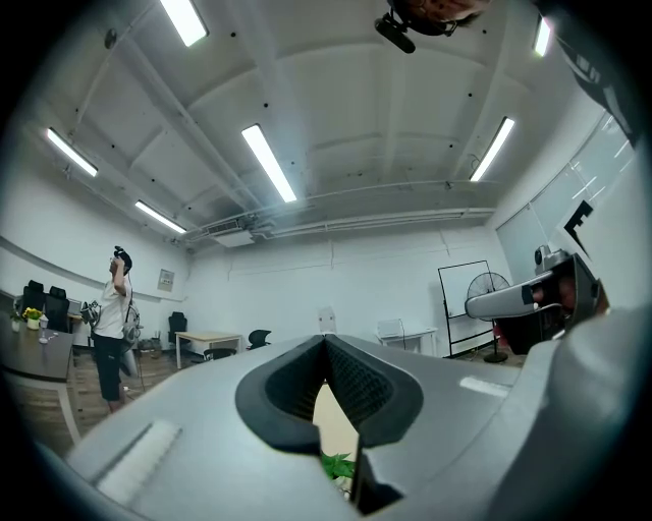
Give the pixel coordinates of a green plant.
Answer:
(336, 467)

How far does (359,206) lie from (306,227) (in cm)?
131.6

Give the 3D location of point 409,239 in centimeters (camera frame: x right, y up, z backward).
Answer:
(178.5, 43.1, -304.1)

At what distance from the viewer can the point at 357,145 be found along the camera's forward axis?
7.517 feet

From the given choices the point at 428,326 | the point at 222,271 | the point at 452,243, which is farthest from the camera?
the point at 222,271

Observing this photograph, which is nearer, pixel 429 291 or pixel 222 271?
pixel 429 291

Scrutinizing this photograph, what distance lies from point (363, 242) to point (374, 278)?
2.605 feet

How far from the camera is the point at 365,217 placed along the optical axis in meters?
2.691

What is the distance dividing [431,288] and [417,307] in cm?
49.5

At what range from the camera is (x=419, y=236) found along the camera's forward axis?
3.024 m

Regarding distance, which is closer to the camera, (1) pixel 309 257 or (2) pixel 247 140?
(2) pixel 247 140

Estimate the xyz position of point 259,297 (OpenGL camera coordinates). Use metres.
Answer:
(-1.445, -0.830, -3.145)

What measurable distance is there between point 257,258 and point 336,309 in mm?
2186

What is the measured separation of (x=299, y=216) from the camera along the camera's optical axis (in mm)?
3388

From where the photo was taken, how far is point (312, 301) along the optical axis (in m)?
2.930

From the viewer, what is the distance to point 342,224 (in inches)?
112.73

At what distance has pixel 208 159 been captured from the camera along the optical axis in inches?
71.46

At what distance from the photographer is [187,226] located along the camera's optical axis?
2989mm
